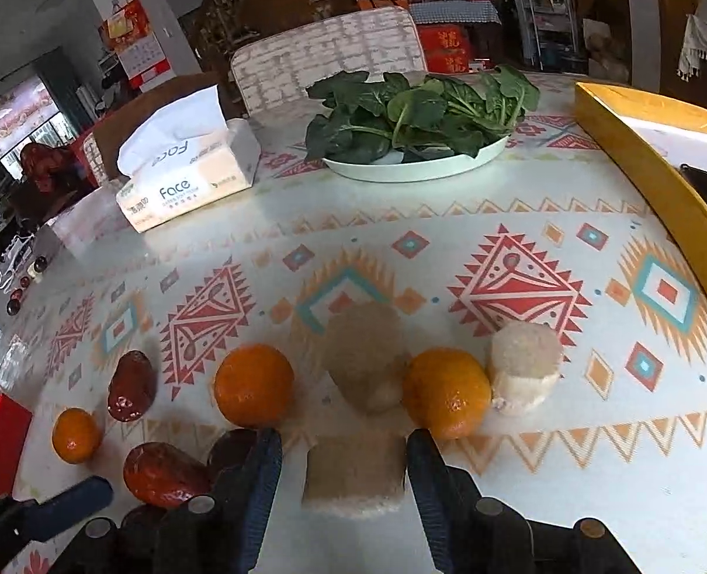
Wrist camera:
Q: Based on this photo, what's the distance between the spot at column 119, row 514 and the block at pixel column 353, row 481 in centimetres?
A: about 13.7 centimeters
Q: Which is nearer to the camera, would you say: the block at pixel column 353, row 481 or the spot at column 74, row 169?
A: the block at pixel column 353, row 481
Q: If you stretched a string from the spot at column 205, row 449 straight to the spot at column 100, row 513, how long would it be in centimetres?
A: about 8.1 centimeters
Q: Does the spot at column 341, row 301 appear deeper in the image than the spot at column 383, row 399? Write 1 for yes and 0 for no.
A: 1
Q: I need to know if the spot at column 100, row 513 is closer than 9 centimeters to the camera. Write 1 for yes and 0 for no.
A: 0
Q: depth from camera for the spot at column 205, row 449
Measure in centimetres.
A: about 14.5 centimeters
Q: how far away is the spot at column 645, row 389 from the camera in this shot
Measure in centimetres.
A: about 11.1 centimeters
Q: What's the spatial distance between the spot at column 645, row 389 and the spot at column 341, row 301 in centimetres?
A: about 15.5 centimeters
